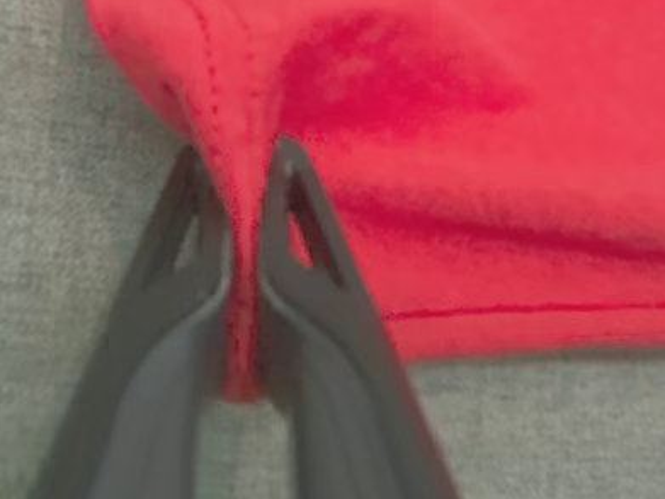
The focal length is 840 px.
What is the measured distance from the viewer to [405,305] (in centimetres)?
12.7

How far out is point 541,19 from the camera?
5.84 inches

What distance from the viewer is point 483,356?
0.132 meters

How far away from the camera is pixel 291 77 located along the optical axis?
115mm

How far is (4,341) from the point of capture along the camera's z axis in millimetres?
101

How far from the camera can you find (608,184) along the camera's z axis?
0.466 feet

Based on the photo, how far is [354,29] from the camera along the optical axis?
12.1 cm
